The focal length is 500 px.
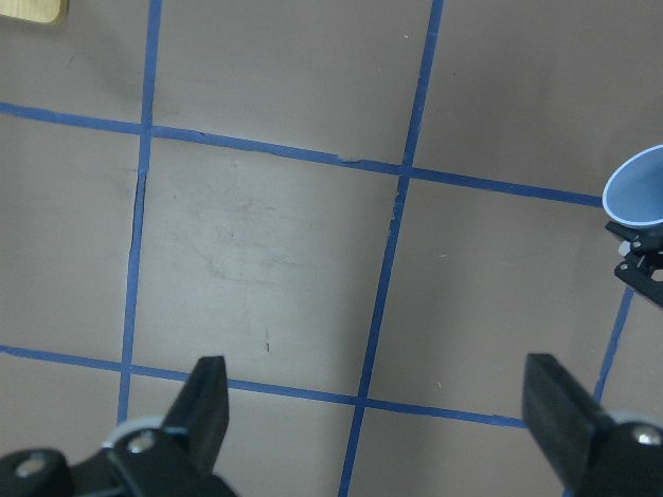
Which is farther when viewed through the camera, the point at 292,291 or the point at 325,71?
the point at 292,291

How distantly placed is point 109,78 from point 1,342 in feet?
0.922

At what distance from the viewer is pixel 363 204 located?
462 millimetres

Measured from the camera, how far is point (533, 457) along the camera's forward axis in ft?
1.704

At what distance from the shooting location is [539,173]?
455mm

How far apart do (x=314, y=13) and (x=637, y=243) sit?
1.043 ft

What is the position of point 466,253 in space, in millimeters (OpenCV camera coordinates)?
(129, 5, 471)

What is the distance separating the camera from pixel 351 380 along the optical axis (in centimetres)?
50.1

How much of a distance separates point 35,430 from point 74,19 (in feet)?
1.329

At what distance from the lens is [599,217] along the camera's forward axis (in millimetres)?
463

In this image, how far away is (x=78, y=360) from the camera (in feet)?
1.633

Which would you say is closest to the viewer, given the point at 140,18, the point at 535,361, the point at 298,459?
the point at 535,361

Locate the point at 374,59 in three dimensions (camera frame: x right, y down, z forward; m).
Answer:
(0.038, -0.166, 0.434)

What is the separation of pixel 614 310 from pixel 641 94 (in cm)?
20.5

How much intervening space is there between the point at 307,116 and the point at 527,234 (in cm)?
23.4

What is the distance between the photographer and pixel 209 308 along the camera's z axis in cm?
48.5

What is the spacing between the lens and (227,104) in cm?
44.3

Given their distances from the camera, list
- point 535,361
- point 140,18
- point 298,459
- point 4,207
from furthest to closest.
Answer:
1. point 298,459
2. point 4,207
3. point 140,18
4. point 535,361

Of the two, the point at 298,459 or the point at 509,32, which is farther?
the point at 298,459

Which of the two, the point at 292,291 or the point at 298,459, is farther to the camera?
the point at 298,459

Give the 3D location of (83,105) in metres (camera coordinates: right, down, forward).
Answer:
(-0.222, -0.128, 0.444)

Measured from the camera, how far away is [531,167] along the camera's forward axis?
1.489ft

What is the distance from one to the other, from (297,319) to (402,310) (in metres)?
0.104
